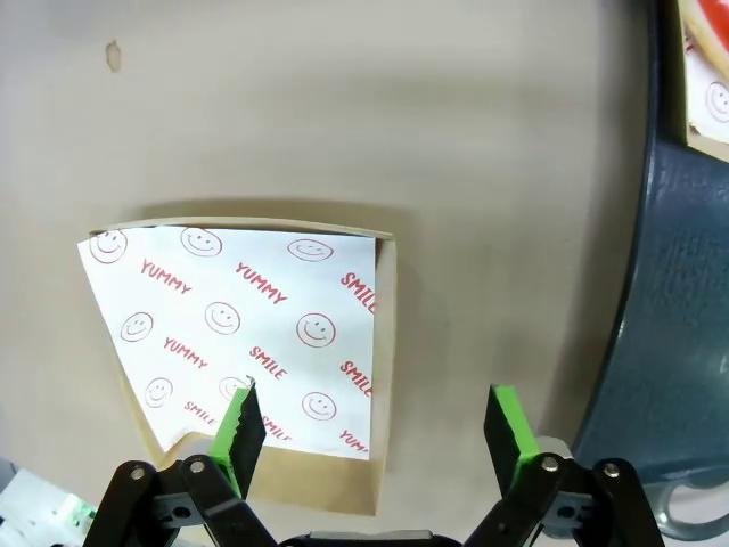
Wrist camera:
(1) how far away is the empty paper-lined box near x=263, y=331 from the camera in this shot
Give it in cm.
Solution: The distance between the lens and the empty paper-lined box near x=263, y=331 is 19.0 cm.
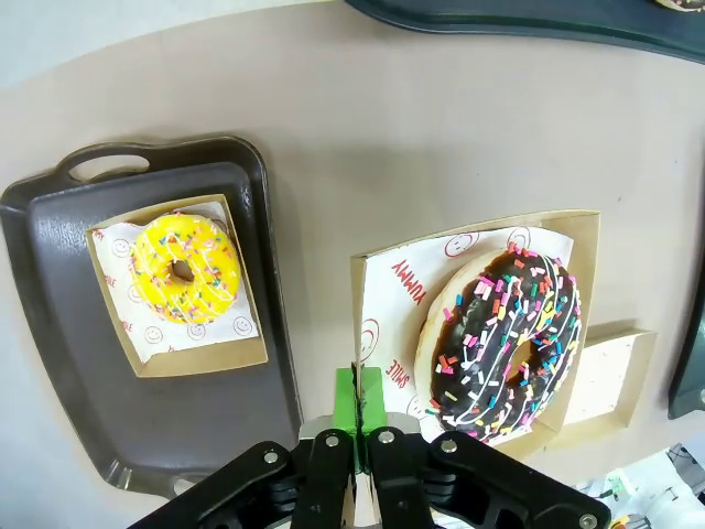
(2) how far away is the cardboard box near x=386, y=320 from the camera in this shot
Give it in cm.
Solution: The distance between the lens and the cardboard box near x=386, y=320 is 14.8 cm.
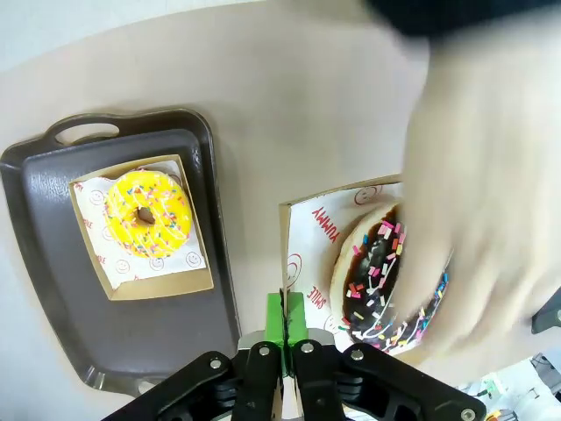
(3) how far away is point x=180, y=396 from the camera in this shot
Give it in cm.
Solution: The distance between the lens and point x=180, y=396 is 7.9 cm.
